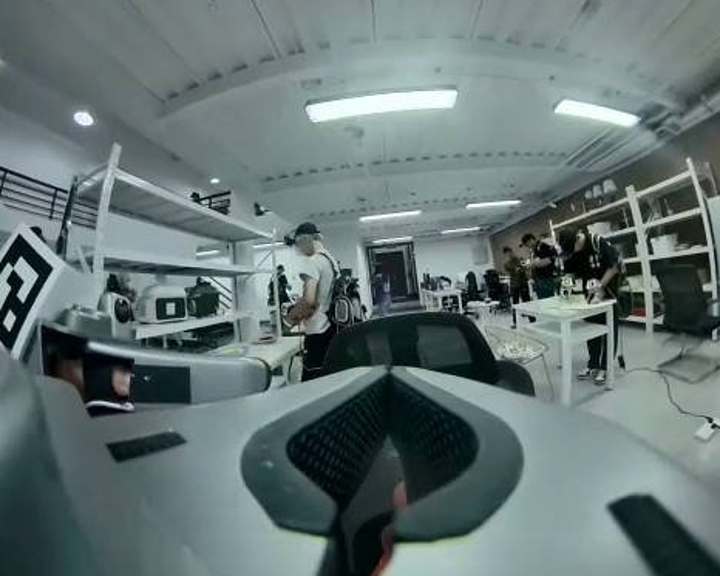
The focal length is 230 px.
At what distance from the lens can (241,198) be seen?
9.687ft

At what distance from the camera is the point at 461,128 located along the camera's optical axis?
221.3 centimetres

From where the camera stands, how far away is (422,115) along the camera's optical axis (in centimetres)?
200.2

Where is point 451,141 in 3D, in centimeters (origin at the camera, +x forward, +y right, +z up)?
(249.1, 118.0, 189.9)

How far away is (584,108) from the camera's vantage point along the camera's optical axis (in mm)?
1127

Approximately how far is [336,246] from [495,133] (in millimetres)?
3628

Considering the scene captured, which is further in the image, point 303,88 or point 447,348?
point 303,88

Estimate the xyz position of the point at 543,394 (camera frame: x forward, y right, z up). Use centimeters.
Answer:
(167.9, 160.4, -103.4)

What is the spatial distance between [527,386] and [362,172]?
3333 mm

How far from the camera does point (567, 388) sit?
1326mm

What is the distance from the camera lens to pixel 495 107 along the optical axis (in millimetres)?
1762

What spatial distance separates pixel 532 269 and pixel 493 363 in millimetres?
3756

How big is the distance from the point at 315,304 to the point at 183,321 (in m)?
0.938

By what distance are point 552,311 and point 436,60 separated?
211.7cm

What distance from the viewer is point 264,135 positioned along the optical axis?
222.0 centimetres

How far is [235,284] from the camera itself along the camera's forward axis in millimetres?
2870

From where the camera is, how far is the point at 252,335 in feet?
9.661

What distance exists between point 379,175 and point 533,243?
2.731 m

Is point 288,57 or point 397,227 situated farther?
point 397,227

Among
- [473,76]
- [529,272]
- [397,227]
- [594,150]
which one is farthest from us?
[397,227]

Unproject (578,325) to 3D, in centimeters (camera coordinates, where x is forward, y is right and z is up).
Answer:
(151.2, 185.1, -39.7)

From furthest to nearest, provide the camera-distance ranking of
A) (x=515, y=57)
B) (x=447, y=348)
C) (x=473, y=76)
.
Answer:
(x=473, y=76) → (x=515, y=57) → (x=447, y=348)
